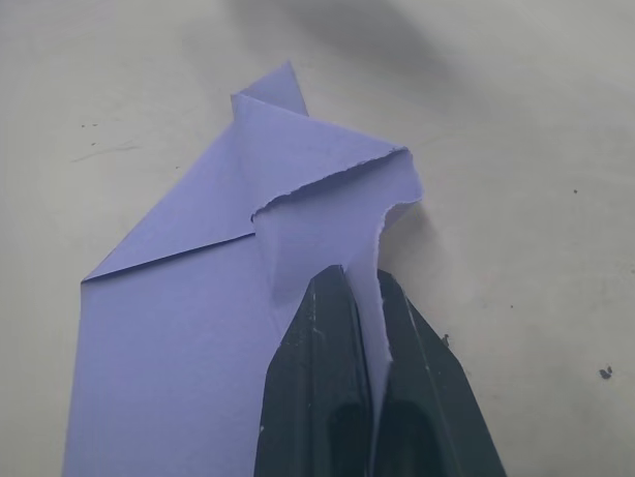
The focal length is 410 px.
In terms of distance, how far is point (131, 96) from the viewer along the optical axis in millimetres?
153

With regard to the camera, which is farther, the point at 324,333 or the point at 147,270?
the point at 147,270

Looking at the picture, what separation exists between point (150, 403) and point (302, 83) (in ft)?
0.38

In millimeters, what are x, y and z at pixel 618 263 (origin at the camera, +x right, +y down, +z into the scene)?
(80, 7, 107)

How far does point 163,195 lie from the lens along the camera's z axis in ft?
0.41

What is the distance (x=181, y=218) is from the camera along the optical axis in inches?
4.53

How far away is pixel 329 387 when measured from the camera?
6.2cm

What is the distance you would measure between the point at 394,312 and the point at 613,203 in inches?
3.40

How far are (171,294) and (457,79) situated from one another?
0.402ft

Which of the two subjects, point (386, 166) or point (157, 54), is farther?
point (157, 54)

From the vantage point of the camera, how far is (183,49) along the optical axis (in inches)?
6.53

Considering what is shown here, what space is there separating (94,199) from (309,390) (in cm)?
10.2

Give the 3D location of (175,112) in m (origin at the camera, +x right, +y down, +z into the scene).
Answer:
(-0.052, -0.046, 0.146)

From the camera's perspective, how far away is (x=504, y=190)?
12.0cm

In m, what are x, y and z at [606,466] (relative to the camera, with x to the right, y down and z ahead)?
(0.061, 0.048, 0.085)

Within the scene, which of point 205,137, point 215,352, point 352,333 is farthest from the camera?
point 205,137

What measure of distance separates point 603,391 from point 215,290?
0.09m

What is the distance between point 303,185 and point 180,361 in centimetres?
5.4

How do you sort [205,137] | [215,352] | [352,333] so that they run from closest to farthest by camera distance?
[352,333] → [215,352] → [205,137]

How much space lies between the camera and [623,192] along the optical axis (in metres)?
0.12

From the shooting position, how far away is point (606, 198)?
0.387ft

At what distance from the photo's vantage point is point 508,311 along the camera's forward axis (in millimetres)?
101

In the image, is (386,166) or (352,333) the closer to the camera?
(352,333)
